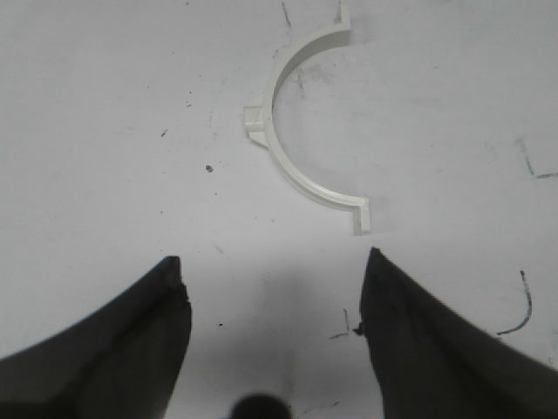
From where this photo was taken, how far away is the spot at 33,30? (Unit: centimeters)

29 centimeters

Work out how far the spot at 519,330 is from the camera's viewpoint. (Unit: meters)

0.26 meters

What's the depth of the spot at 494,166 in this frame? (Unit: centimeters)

28 centimeters

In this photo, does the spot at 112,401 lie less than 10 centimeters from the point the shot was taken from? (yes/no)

yes

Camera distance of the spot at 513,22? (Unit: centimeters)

30 centimeters

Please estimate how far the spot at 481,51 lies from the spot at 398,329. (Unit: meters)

0.26 meters

